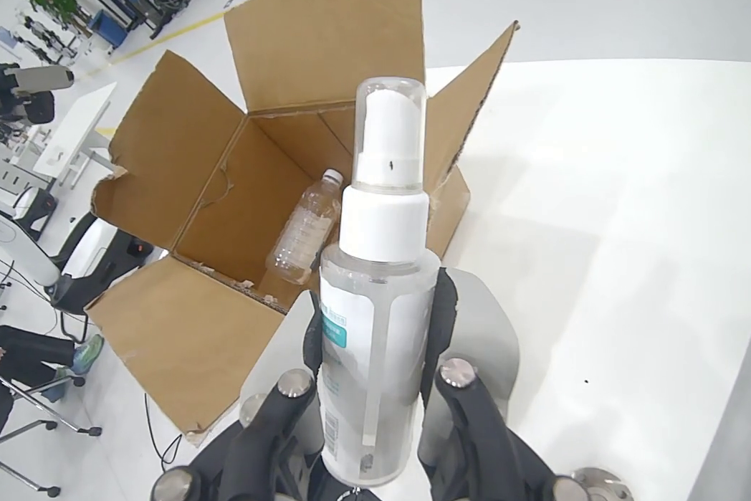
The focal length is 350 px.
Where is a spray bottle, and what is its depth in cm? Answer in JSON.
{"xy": [378, 279], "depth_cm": 9.5}
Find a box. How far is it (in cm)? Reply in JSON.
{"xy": [209, 179], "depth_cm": 47.9}
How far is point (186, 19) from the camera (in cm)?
370.9
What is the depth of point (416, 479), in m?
0.365
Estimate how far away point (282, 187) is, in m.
0.567
